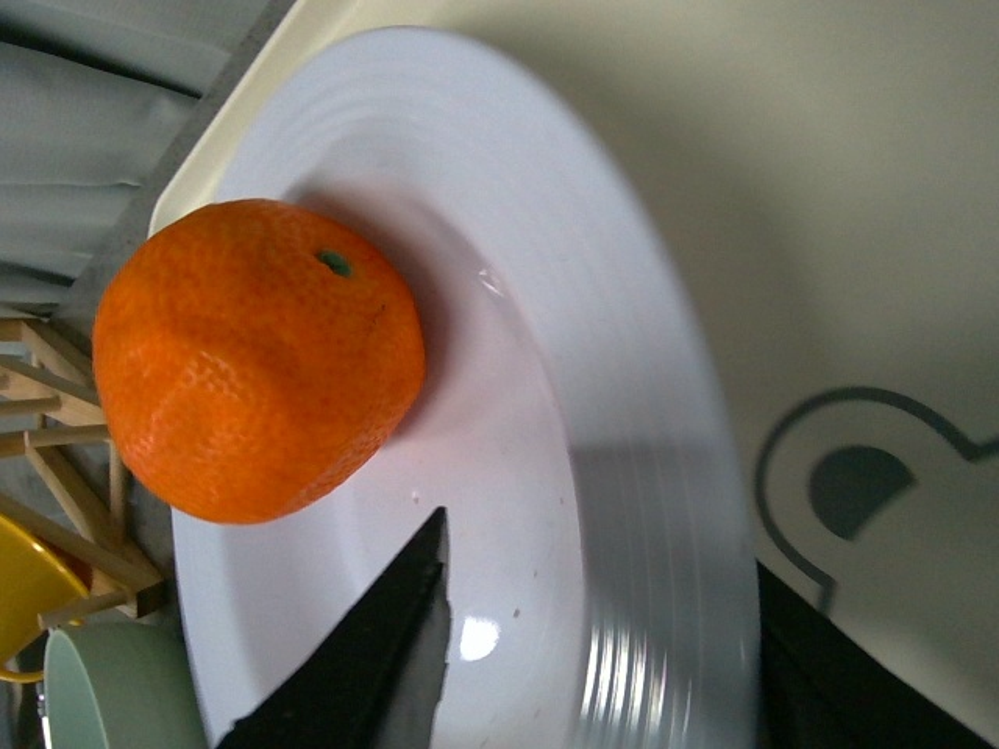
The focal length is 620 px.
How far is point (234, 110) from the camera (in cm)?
23.3
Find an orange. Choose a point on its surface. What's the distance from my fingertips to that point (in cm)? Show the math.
Where the fingertips would meet: pixel (549, 521), depth: about 10.0 cm
Orange: pixel (258, 342), depth: about 12.6 cm
Forward = object depth - fingertip depth = 12.6 - 10.0 = 2.6 cm
Right of the fingertips: about -5.7 cm
Down from the fingertips: about -3.1 cm
Total distance = sqrt(forward^2 + right^2 + down^2) = sqrt(2.6^2 + (-5.7)^2 + (-3.1)^2) = 7.0 cm
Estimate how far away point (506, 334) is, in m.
0.144
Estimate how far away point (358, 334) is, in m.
0.139
